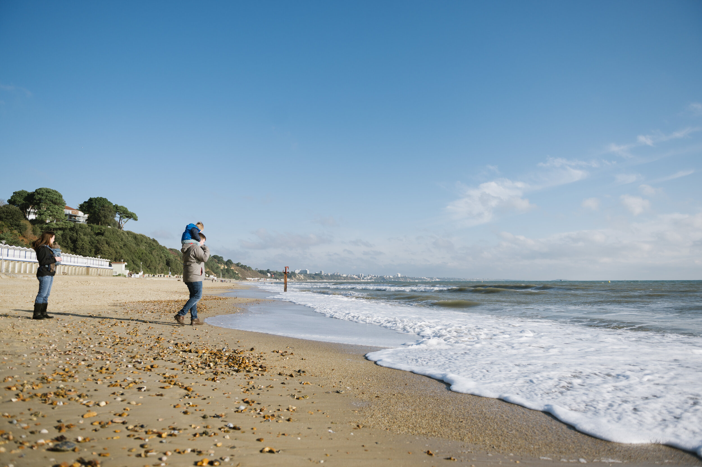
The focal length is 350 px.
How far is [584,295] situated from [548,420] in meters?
25.9

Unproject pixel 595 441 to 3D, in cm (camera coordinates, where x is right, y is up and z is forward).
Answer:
(204, -174, 295)

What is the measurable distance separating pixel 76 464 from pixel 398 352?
4993 mm

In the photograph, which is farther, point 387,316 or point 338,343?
point 387,316

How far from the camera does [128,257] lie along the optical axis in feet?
212

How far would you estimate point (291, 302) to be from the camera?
18688mm

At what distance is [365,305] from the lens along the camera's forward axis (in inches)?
661

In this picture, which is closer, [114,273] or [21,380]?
[21,380]

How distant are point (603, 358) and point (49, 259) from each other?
10.8 m

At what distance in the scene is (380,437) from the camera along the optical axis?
284cm

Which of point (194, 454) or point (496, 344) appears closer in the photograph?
point (194, 454)

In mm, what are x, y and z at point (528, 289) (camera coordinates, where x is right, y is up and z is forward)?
(18824, -5893, 37500)

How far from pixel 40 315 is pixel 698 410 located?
10500mm

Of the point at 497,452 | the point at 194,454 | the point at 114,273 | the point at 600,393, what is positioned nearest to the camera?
the point at 194,454

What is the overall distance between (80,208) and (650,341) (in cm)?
9852

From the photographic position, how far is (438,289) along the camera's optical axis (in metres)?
43.1

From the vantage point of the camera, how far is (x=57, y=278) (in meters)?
28.5

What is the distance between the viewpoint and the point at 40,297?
287 inches

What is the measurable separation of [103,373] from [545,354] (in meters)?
6.40

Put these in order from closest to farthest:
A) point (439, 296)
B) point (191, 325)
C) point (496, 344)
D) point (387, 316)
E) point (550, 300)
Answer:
point (496, 344) → point (191, 325) → point (387, 316) → point (550, 300) → point (439, 296)

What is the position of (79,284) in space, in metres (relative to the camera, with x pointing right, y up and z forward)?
(-18.02, -3.39, 23.44)

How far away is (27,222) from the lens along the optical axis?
51.6 metres

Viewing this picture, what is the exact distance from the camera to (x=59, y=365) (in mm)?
3902
